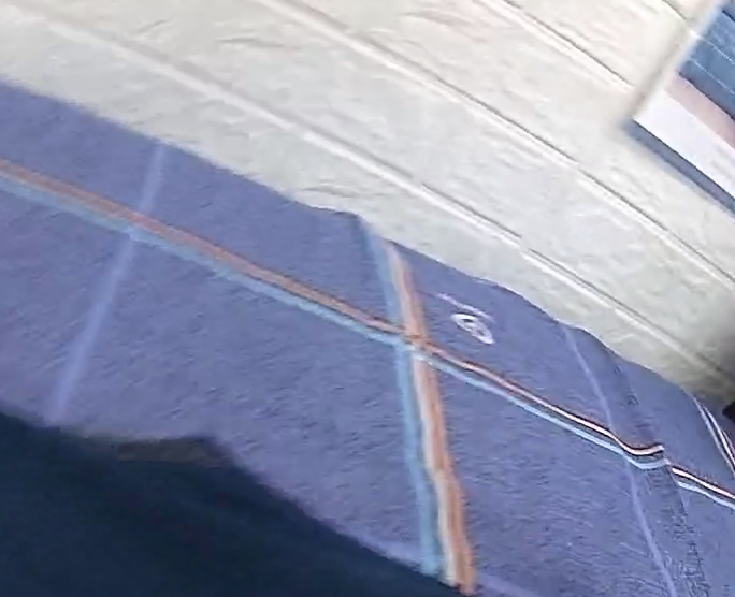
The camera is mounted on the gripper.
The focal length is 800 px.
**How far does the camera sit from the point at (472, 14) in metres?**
0.586m

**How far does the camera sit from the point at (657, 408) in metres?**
0.683m

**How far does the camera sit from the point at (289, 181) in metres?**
0.640m

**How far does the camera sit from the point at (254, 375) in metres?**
0.414m

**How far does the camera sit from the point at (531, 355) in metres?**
0.624m

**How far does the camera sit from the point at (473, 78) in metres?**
0.613m

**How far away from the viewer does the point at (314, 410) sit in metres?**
0.417m

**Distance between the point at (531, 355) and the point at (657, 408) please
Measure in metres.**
0.153m

